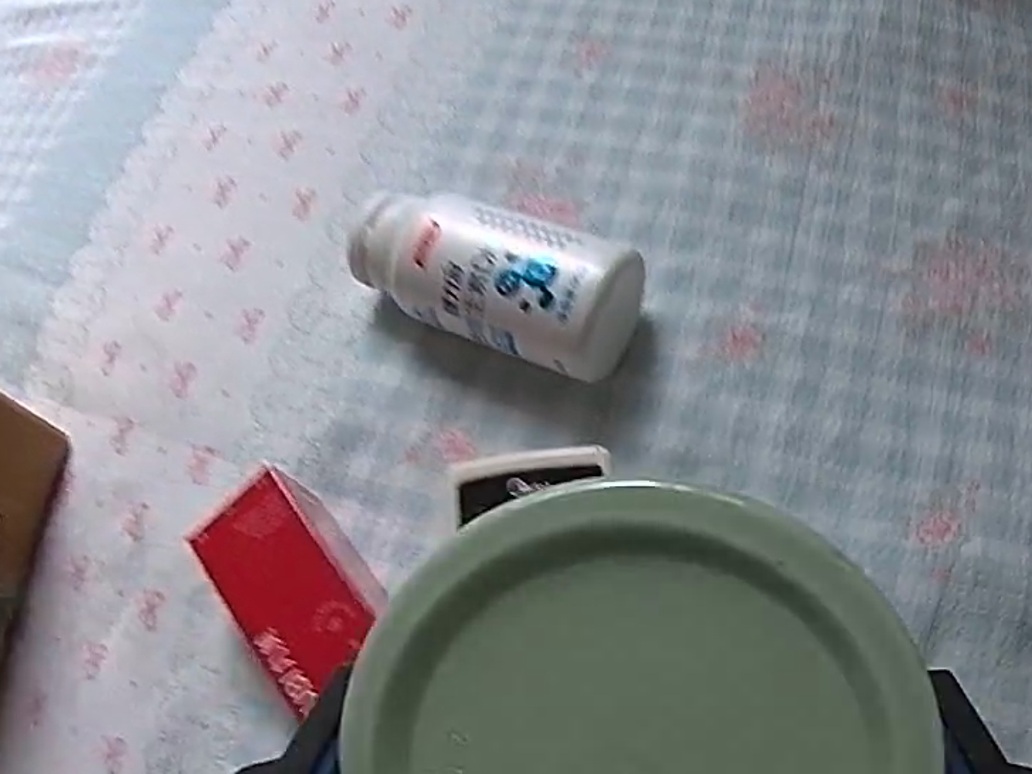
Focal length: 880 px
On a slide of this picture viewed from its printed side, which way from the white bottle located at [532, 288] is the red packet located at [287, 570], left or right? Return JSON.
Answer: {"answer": "left"}
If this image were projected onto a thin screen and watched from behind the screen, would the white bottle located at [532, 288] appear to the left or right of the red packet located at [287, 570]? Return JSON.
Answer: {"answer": "left"}
